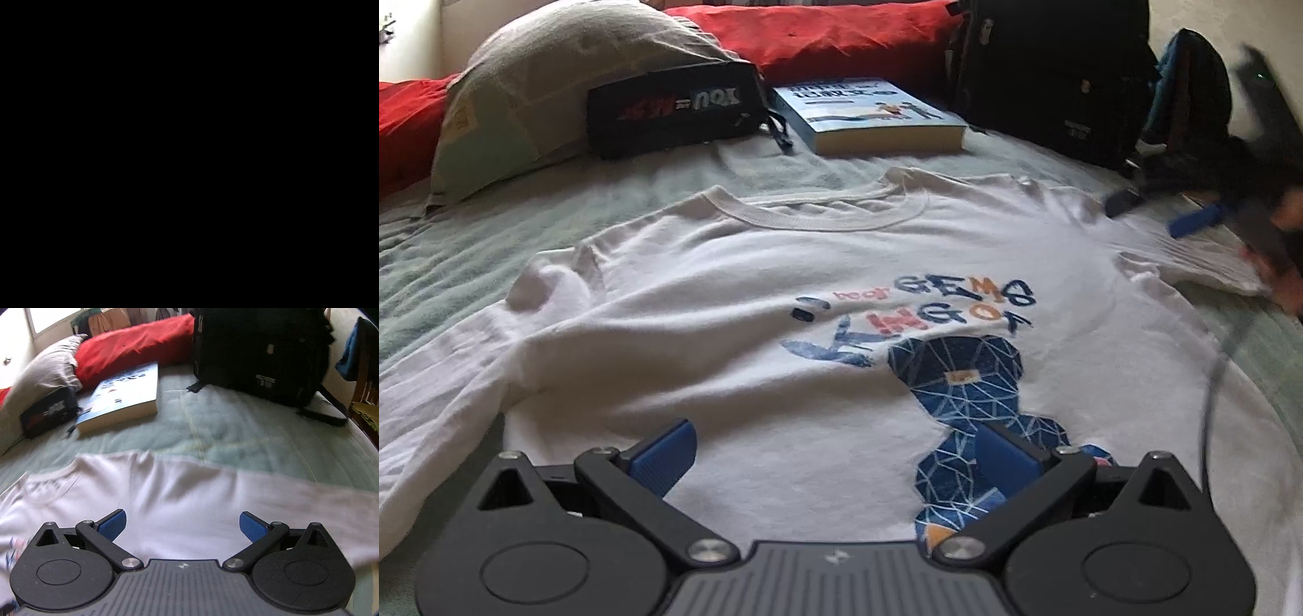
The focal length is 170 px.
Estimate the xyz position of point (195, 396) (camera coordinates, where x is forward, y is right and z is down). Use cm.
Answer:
(34.4, 2.4, -15.5)

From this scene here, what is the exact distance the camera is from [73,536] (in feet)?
0.242

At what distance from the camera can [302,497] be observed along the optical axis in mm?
181

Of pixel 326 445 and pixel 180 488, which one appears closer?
pixel 180 488

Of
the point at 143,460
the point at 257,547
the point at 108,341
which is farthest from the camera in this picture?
the point at 108,341

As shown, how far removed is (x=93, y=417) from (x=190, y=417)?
192 mm

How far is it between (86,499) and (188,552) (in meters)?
0.150

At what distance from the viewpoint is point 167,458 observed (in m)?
0.229

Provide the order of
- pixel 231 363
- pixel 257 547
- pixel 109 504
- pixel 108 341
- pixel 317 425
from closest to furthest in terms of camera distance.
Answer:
pixel 257 547 < pixel 109 504 < pixel 317 425 < pixel 231 363 < pixel 108 341

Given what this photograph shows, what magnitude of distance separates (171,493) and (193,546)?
2.61 inches

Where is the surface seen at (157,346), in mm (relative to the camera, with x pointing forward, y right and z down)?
(442, -81, -383)

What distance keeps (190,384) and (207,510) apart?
1.059 feet

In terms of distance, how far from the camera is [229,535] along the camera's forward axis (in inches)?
6.32

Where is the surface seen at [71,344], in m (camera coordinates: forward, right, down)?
(0.547, -0.534, -0.605)

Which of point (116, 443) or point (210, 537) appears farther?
point (116, 443)

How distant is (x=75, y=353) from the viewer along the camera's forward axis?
0.523 m

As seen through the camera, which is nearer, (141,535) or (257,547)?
(257,547)

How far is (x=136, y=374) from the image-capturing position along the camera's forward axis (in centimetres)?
41.8

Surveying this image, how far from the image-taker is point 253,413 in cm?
29.5

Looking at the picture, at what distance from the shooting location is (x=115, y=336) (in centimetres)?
55.1

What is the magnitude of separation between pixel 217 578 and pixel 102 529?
0.239ft

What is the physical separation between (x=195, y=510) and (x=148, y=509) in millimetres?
50

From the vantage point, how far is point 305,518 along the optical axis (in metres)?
0.163
